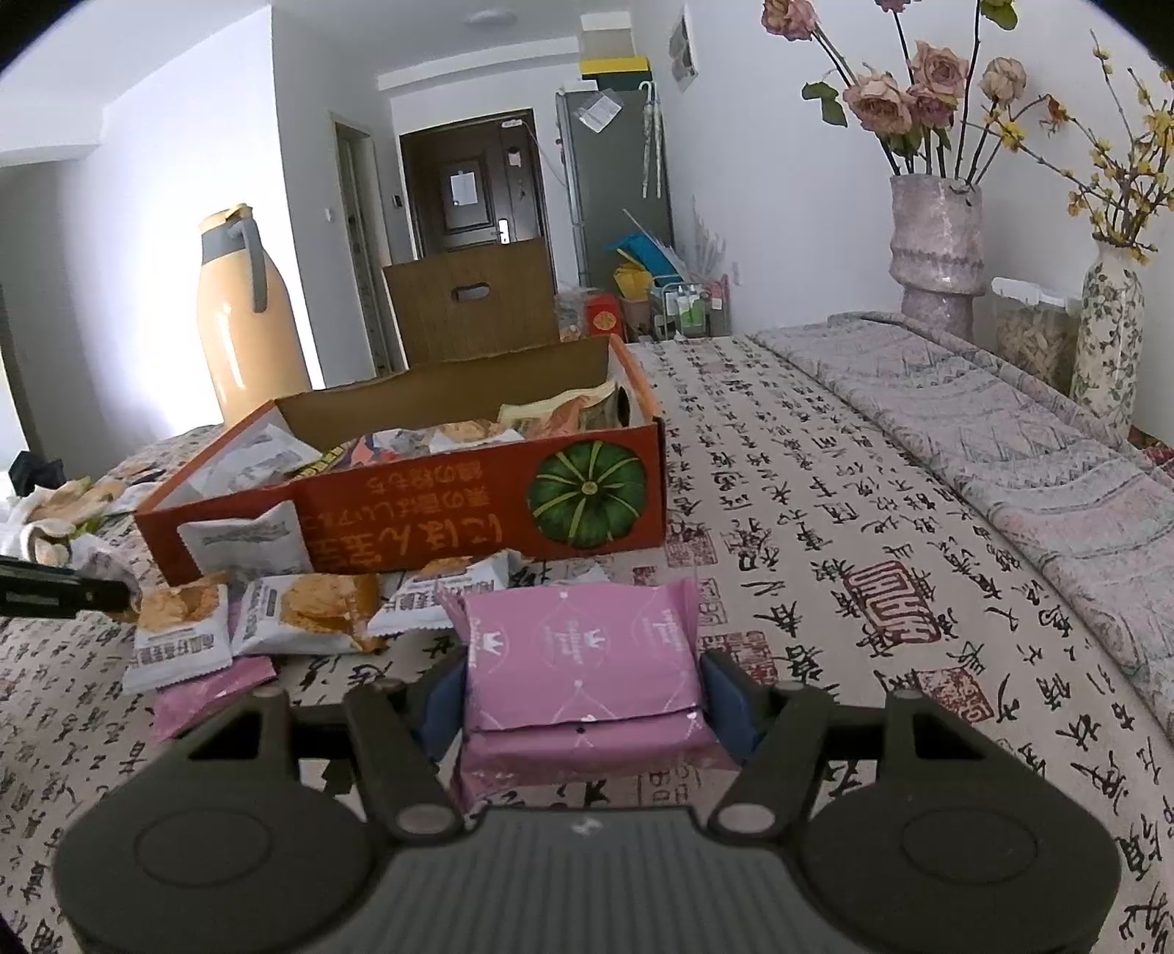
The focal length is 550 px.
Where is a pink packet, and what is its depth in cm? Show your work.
Position in the image: (585, 684)
Edges: (466, 702), (695, 664)
Size in the image = √((695 − 466)² + (702 − 664)²) = 232 px
Actual size ≈ 5.4 cm
Depth = focal length × actual size ÷ size in the image = 550 × 5.4 ÷ 232 = 12.8 cm
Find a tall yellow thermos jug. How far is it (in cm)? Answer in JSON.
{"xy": [242, 299], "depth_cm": 54.0}
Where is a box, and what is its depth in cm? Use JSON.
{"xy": [401, 514], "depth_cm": 26.6}
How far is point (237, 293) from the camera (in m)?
0.53
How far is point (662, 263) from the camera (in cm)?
244.0
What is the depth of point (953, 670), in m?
0.18
